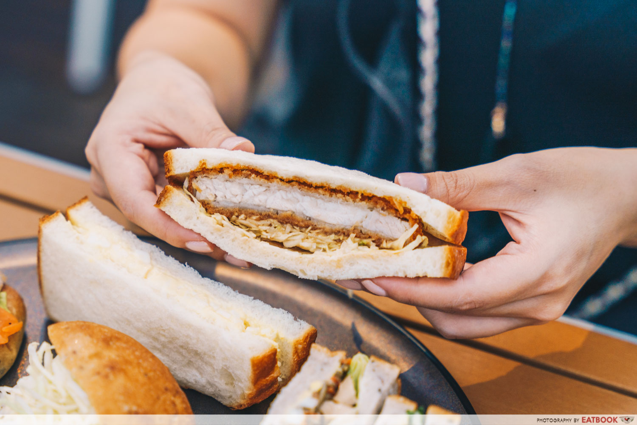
Operator: Give me the depth of the spot at 256,179. (in centimetres) Answer in a sentence.
Robot: From where the picture was taken, the spot at 256,179 is about 20.4 cm away.
Operator: camera to the white bread slice seen at 309,260 distance pls
(in centimetres) Answer in a sentence.
Robot: Looking through the camera, the white bread slice seen at 309,260 is about 19.3 cm away.
Operator: Distance of the second sandwich piece seen at 167,307 from the lens? (in centimetres) Answer in a sentence.
Robot: Relative to the camera, the second sandwich piece seen at 167,307 sits at a depth of 20.0 cm.
Operator: Estimate depth: the sliced pork meat. (in centimetres) Answer in a sentence.
Robot: Relative to the camera, the sliced pork meat sits at a depth of 20.7 cm.
Operator: Which lies at the greater depth: the spot at 537,200 or the spot at 133,98? Answer in a sentence.
Robot: Between the spot at 133,98 and the spot at 537,200, the one that lies farther from the camera is the spot at 133,98.
Operator: Give me the range from the camera to the spot at 591,354. (in centimetres) Answer in a sentence.
Robot: The spot at 591,354 is at a depth of 22.7 cm.
